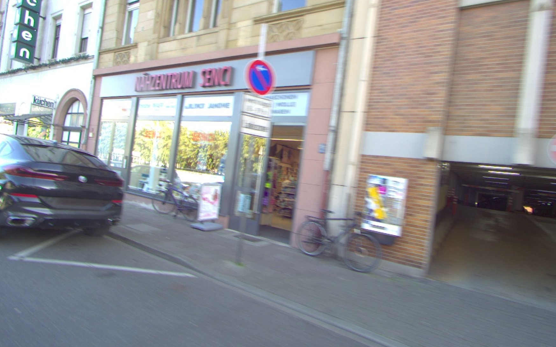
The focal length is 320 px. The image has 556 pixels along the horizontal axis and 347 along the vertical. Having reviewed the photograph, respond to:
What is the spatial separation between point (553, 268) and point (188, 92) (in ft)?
33.2

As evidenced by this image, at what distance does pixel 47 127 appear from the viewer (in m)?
16.8

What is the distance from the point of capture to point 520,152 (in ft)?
15.9

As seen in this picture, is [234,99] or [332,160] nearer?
[332,160]

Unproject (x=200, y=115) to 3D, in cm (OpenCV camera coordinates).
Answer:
(-228, -165, 934)

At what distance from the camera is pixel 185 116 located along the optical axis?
31.4 feet

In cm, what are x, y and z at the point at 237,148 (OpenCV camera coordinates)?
(-107, -64, 828)

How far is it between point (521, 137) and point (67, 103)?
16.2 meters

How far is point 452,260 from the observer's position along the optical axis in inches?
273

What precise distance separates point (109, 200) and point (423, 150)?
573 cm

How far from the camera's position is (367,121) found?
644 centimetres

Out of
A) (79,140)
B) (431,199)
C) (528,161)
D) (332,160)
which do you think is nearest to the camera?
(528,161)

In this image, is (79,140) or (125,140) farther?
(79,140)

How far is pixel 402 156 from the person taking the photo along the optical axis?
19.7 feet

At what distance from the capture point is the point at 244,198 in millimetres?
8103

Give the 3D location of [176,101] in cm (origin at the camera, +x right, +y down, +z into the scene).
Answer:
(-313, -213, 985)

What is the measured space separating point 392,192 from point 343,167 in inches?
46.5

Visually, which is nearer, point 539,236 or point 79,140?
point 539,236

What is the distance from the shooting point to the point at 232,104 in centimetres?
886

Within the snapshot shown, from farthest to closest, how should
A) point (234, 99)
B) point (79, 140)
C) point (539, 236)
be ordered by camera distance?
1. point (79, 140)
2. point (539, 236)
3. point (234, 99)

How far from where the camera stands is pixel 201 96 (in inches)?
366

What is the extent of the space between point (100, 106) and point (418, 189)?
11.9 metres

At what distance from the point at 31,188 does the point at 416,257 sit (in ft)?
20.7
